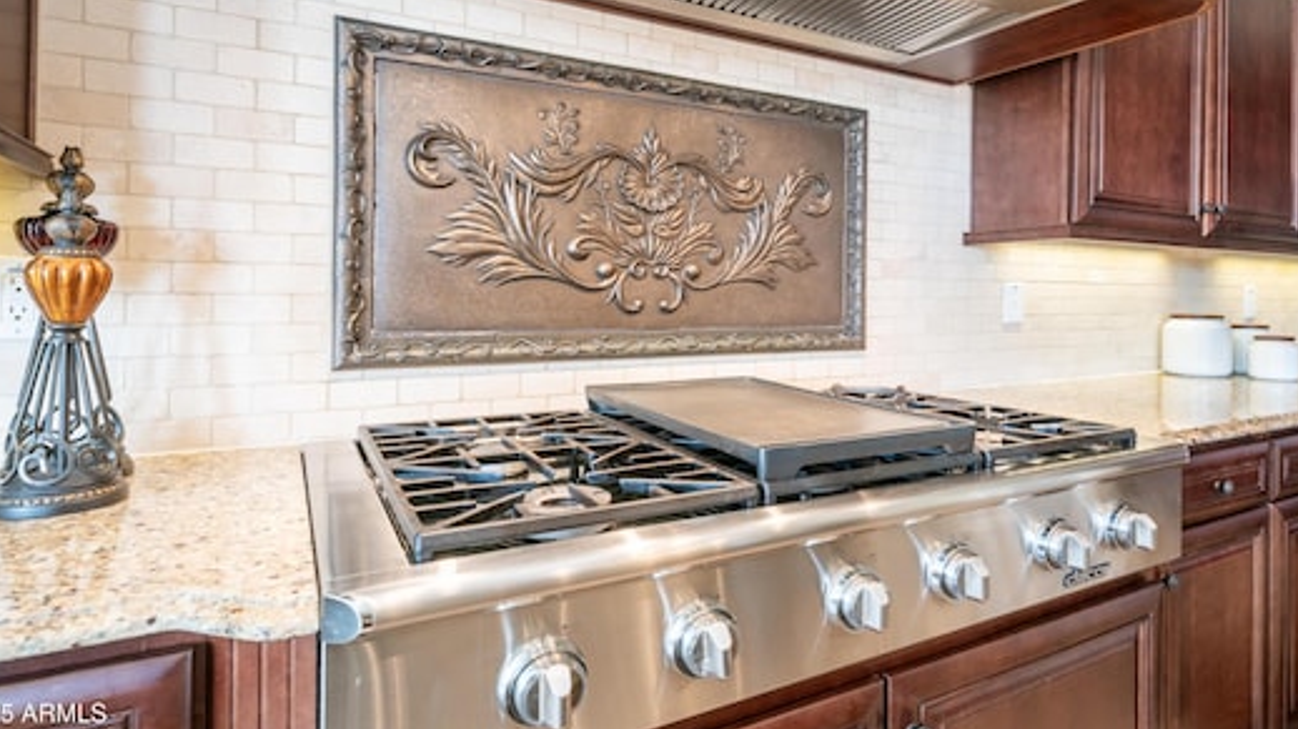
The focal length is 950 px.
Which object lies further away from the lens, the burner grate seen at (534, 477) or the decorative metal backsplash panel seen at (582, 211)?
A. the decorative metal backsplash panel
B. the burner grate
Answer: A.
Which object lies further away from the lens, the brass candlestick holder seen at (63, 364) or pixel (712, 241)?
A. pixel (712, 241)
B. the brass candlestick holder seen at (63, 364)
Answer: A.
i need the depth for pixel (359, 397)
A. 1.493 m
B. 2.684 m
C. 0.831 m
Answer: A.
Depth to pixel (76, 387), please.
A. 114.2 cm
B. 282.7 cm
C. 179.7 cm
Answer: A.
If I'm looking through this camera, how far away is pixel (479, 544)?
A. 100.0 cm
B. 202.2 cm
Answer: A.
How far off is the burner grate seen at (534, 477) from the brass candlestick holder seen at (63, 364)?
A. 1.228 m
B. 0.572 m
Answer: B.
